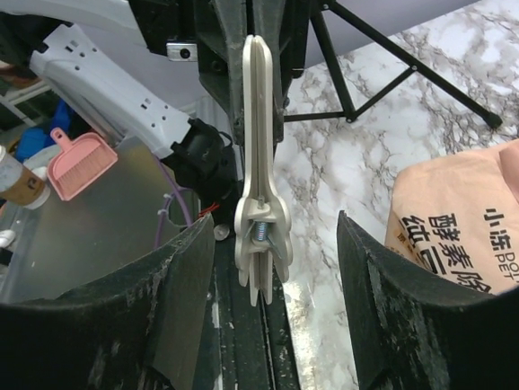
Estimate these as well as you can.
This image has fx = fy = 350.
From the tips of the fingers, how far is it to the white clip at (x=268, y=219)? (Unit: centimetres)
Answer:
0.8 centimetres
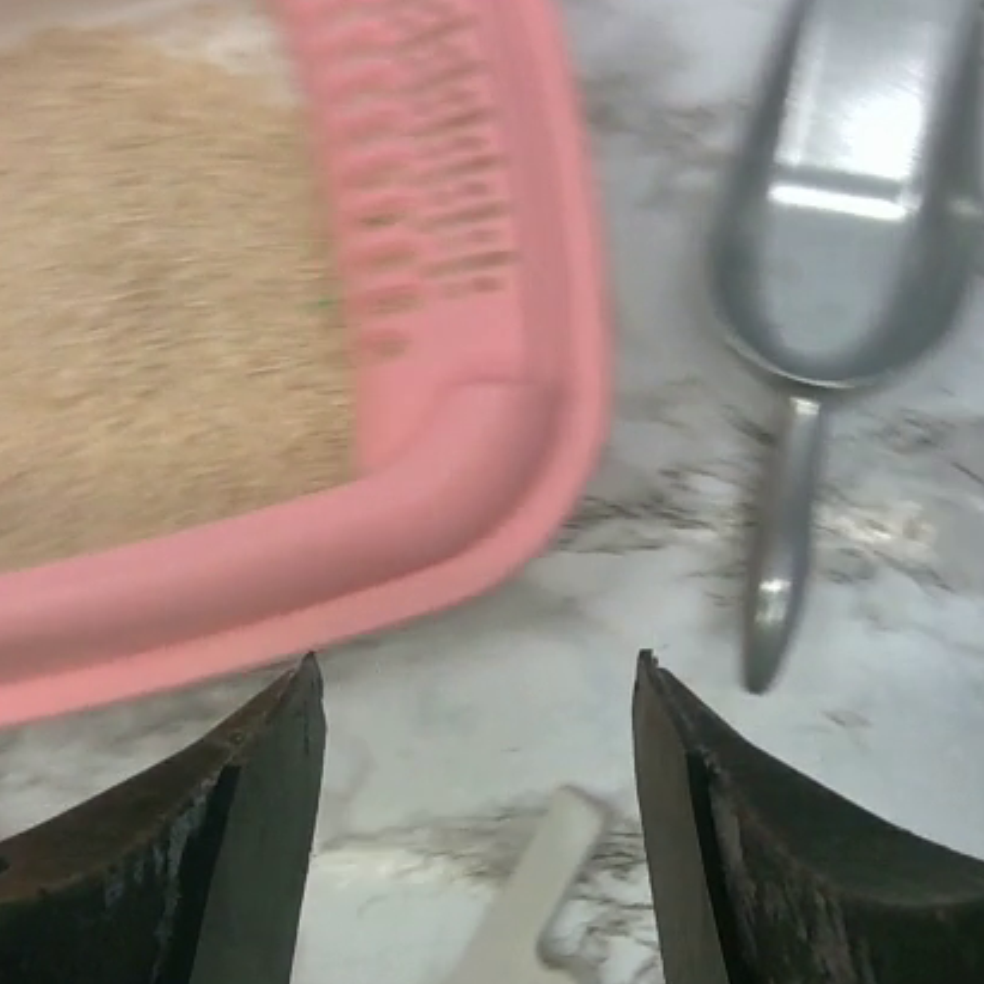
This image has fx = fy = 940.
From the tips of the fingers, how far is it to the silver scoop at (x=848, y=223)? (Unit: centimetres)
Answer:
24.9 centimetres
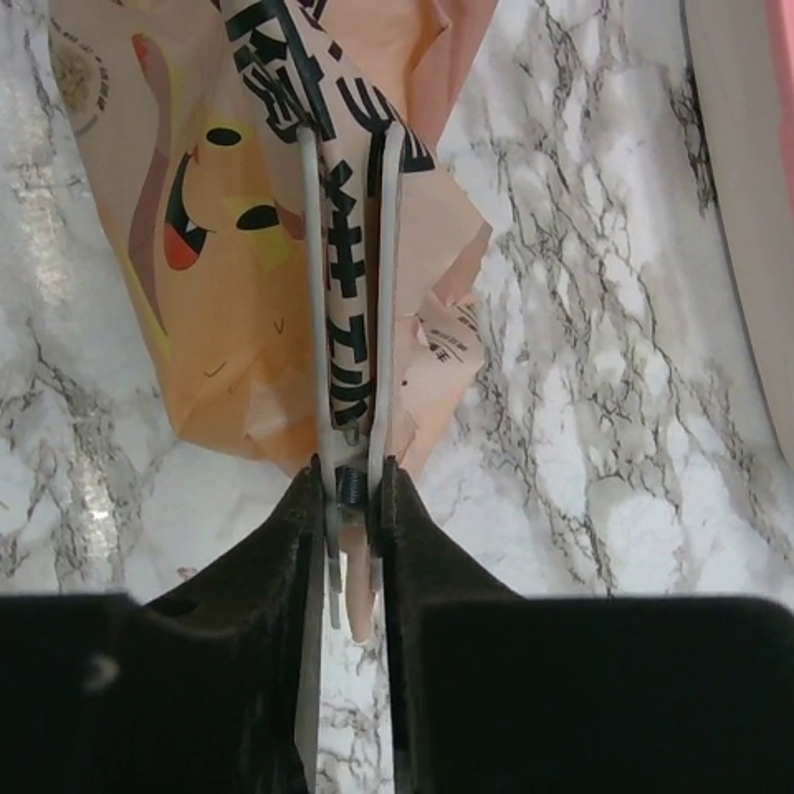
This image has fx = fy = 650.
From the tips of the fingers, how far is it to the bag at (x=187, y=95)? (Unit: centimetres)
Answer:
11.7 centimetres
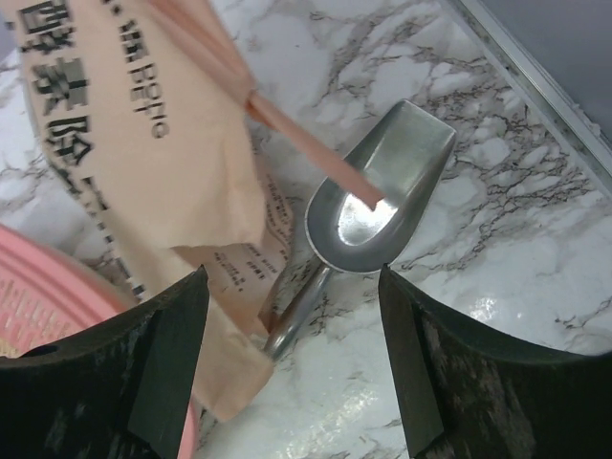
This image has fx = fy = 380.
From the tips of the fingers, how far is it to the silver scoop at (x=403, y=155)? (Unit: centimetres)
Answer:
18.3 centimetres
